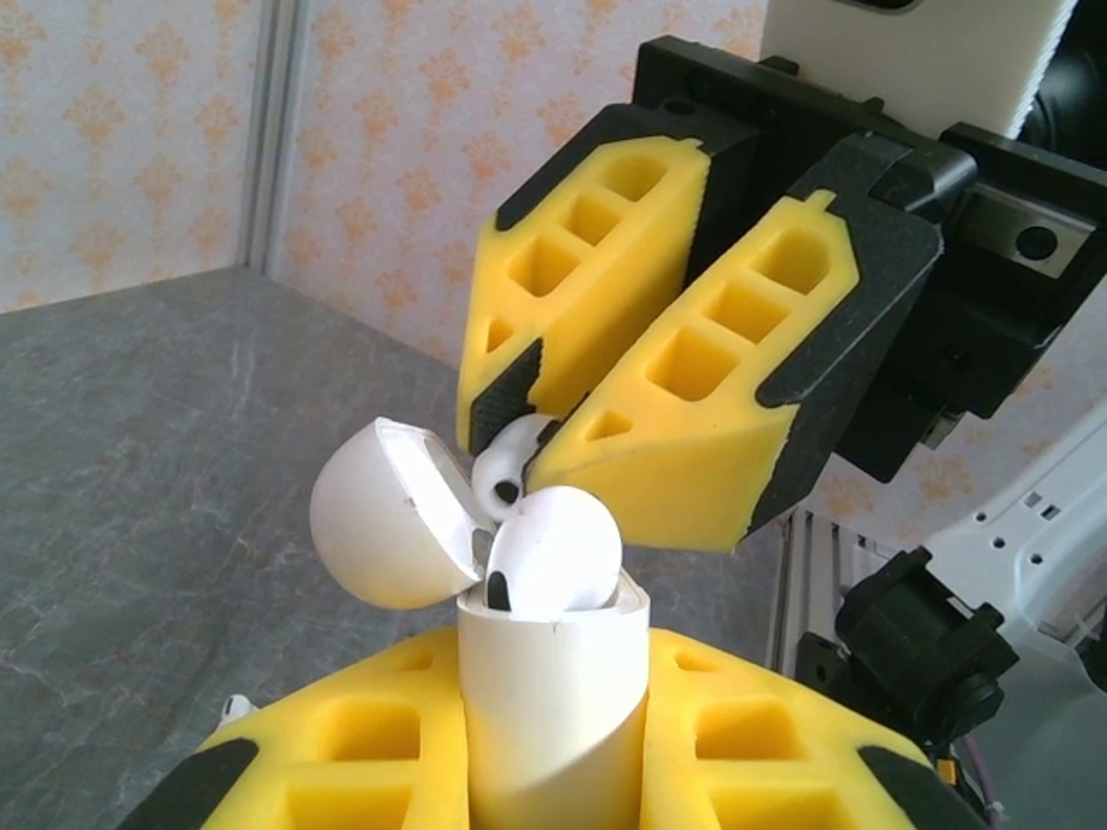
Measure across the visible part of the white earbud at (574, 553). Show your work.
True size ≈ 1.5 cm
Edges: (490, 553), (621, 553)
Size in pixels = 621 − 490 = 131 px
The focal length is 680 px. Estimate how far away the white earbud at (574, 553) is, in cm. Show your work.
Distance = focal length × true size / size in pixels = 680 × 1.5 / 131 = 7.8 cm
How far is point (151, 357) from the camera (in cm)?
60.4
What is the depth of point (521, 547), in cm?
7.2
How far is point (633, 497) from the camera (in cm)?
10.2
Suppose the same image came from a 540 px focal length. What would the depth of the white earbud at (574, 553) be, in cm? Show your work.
Distance = focal length × true size / size in pixels = 540 × 1.5 / 131 = 6.2 cm
